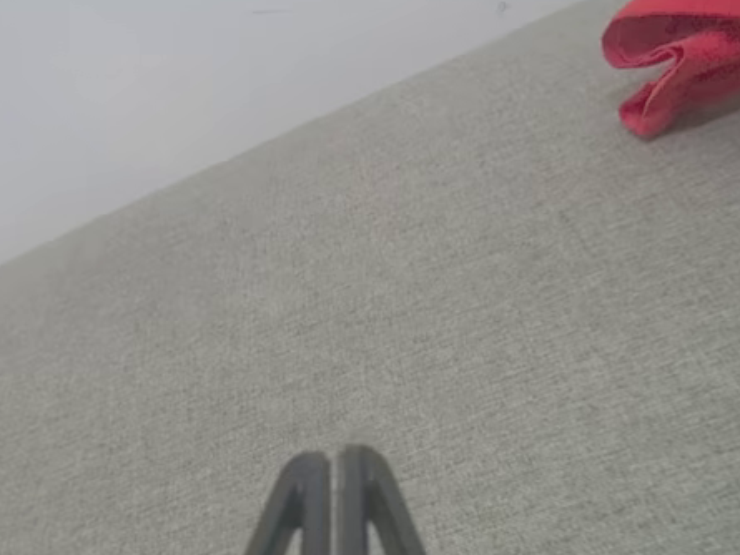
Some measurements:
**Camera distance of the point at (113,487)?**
Approx. 9.7 in.

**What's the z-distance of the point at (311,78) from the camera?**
Approx. 23.9 in.

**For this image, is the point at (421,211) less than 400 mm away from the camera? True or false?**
True.

